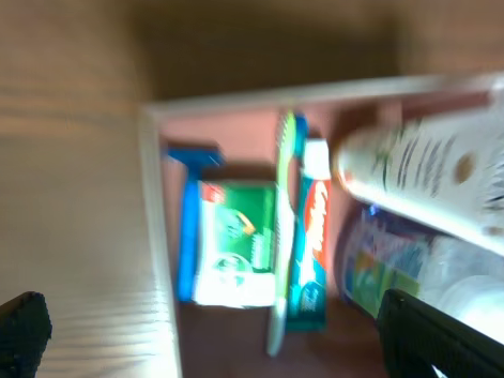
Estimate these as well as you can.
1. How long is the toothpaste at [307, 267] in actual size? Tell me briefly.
About 15.0 centimetres.
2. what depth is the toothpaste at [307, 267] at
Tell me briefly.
Maybe 26.7 centimetres.
